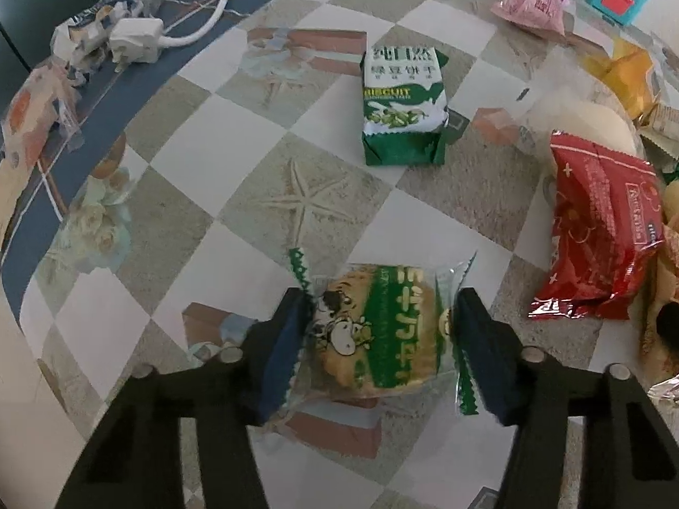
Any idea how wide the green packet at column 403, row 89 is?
About 3.9 cm.
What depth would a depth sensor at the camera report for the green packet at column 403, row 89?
About 14.6 cm.
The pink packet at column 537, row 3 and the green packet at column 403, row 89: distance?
About 16.6 cm.
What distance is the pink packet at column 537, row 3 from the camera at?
About 18.9 cm.
